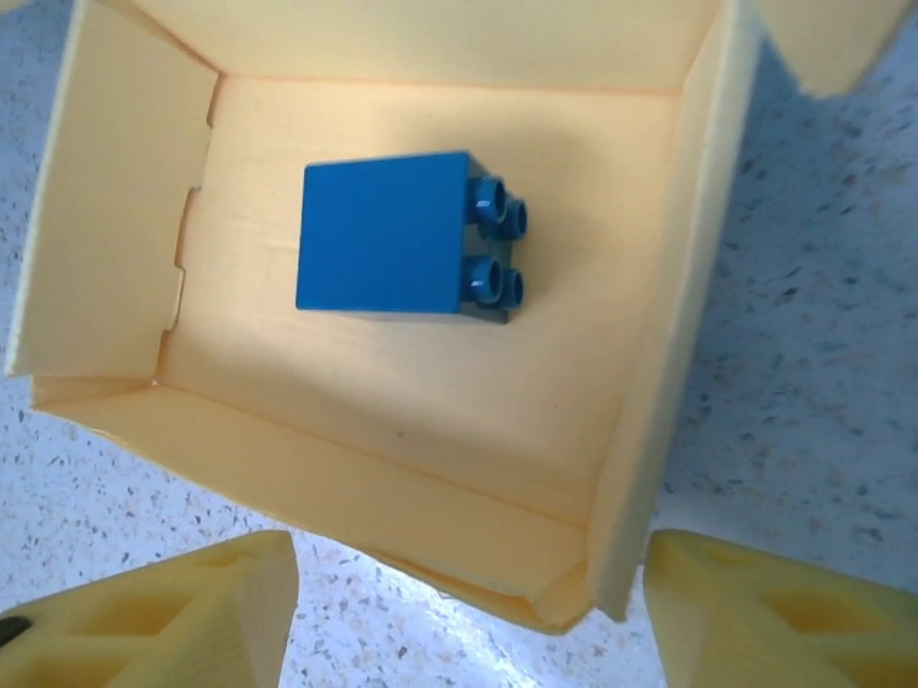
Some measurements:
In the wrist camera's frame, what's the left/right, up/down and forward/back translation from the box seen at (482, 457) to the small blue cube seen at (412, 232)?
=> 15 mm left, 50 mm up, 28 mm back
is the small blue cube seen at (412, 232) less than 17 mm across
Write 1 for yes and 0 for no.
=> 0
